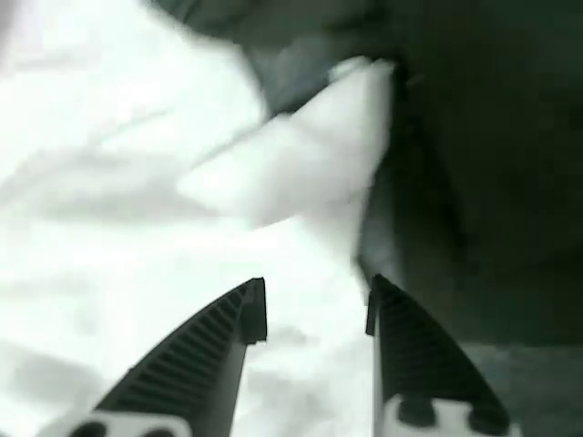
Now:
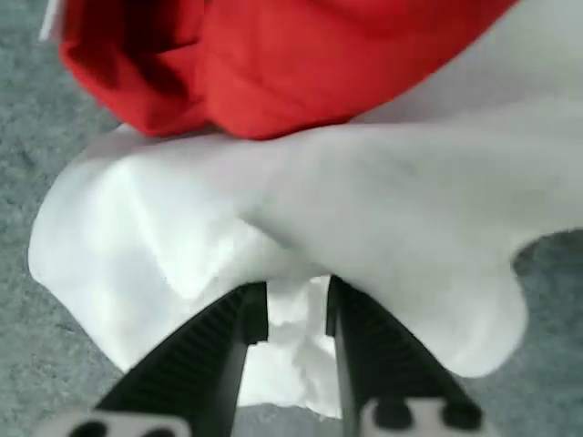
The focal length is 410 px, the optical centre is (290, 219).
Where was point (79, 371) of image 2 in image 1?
out of view
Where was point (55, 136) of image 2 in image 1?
out of view
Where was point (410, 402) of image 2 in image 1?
on the gripper
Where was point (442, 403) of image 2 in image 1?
on the gripper
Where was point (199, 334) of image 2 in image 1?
on the gripper
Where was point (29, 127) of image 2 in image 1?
out of view
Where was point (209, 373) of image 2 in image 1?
on the gripper
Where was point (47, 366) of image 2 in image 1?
out of view
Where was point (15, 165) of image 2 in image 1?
out of view
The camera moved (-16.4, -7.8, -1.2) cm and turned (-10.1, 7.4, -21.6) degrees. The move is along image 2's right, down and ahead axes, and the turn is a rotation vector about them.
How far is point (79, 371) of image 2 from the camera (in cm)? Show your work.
In image 1: out of view, so can't triangulate
Depth by eye ≈ 21.8 cm
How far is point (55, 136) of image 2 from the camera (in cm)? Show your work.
In image 1: out of view, so can't triangulate
Depth by eye ≈ 19.0 cm
